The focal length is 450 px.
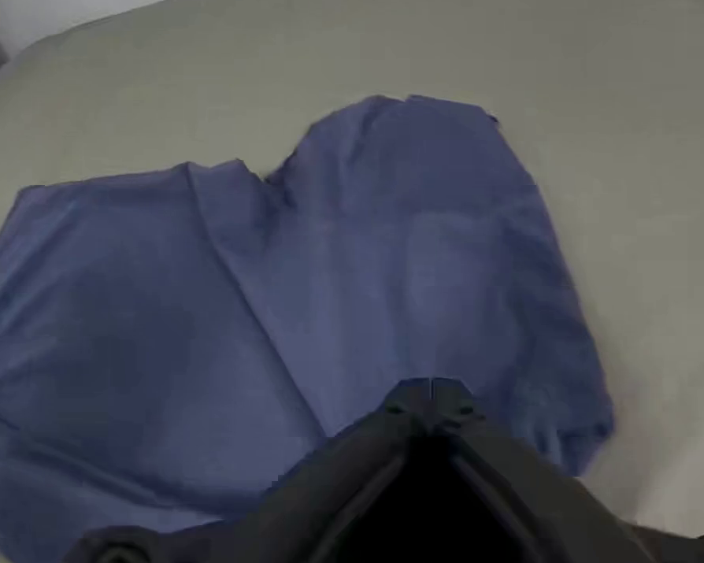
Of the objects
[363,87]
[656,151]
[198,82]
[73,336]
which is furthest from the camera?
[198,82]

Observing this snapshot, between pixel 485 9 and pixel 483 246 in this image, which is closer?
pixel 483 246

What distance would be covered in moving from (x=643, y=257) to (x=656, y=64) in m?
0.241

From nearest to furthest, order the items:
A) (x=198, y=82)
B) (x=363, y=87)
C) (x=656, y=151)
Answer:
(x=656, y=151) → (x=363, y=87) → (x=198, y=82)

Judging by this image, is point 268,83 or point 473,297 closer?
point 473,297

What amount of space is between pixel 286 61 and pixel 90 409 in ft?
1.418

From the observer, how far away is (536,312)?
232 millimetres

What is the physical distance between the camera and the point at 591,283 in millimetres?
253

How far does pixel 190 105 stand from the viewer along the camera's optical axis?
0.501m

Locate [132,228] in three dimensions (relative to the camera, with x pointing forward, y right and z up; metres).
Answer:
(0.369, -0.194, 0.038)

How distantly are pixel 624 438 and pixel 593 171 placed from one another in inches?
7.72

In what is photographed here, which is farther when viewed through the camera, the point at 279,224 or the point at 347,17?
the point at 347,17

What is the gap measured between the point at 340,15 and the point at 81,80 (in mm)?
518

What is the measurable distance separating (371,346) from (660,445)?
0.168 metres

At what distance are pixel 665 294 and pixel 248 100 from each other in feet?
1.469

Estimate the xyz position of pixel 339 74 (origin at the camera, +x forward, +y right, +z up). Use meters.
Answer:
(0.452, -0.019, 0.222)

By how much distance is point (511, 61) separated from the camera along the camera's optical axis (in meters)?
0.389

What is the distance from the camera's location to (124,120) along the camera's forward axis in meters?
0.528

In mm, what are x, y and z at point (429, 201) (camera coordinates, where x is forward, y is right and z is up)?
(283, 50, 52)

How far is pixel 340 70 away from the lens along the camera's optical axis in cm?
45.8

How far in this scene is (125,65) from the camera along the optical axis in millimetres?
659

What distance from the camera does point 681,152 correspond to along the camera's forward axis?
27.4 cm

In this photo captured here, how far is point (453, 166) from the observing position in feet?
0.961
